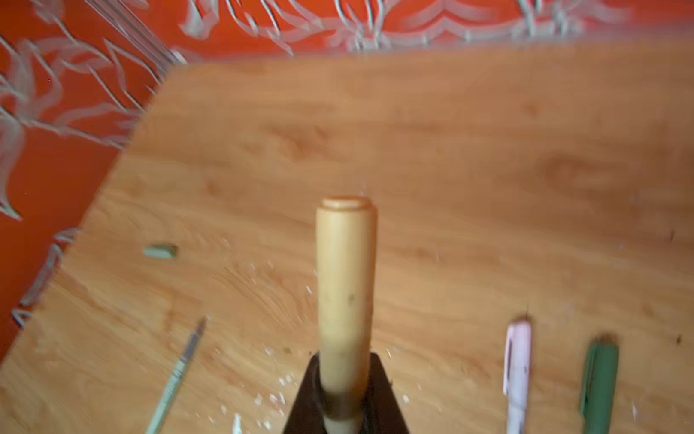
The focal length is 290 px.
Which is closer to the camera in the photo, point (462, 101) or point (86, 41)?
point (462, 101)

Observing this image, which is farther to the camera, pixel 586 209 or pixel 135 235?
pixel 135 235

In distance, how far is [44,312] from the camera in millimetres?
493

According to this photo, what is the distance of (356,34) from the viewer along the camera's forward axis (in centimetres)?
44.8

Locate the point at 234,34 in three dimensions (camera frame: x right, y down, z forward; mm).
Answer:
(-214, -324, 531)

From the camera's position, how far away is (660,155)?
256 millimetres

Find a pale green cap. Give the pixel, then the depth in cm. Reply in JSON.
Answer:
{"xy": [159, 251], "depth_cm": 43.0}

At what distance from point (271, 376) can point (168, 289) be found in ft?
0.671

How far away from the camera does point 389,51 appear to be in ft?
1.357

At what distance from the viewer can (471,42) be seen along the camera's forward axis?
37.2 centimetres

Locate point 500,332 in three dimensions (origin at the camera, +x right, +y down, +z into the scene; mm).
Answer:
(133, 94, 257)

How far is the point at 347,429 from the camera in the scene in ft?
0.256

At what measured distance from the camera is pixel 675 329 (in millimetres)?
219

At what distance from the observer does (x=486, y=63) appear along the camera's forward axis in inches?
13.72

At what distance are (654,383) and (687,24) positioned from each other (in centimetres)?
33.3

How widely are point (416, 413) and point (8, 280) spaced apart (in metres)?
0.708

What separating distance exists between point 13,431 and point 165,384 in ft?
0.932

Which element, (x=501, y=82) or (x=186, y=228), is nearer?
(x=501, y=82)
